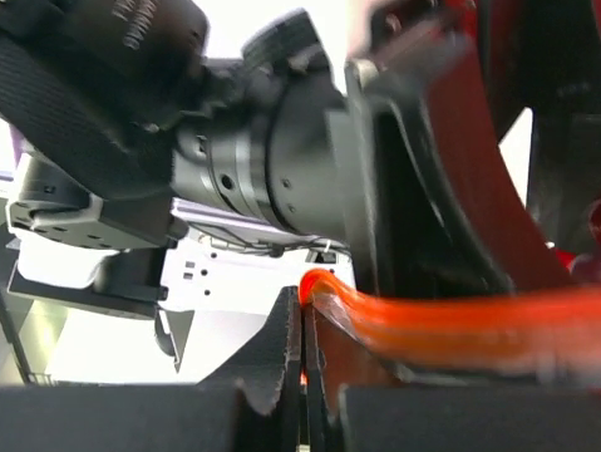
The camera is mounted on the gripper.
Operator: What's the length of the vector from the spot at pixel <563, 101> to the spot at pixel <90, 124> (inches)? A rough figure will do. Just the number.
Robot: 6
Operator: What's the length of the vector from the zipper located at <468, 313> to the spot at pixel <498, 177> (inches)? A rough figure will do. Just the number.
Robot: 1
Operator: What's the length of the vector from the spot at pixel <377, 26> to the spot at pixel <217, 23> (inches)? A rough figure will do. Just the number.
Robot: 21
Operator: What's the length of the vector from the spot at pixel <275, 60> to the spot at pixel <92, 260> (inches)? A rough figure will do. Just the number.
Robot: 11
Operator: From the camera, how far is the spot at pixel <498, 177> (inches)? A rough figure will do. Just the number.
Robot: 4
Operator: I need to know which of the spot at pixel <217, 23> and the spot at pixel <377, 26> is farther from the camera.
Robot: spot at pixel <217, 23>
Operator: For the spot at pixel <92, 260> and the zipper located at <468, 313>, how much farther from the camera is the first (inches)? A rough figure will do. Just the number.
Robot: 11
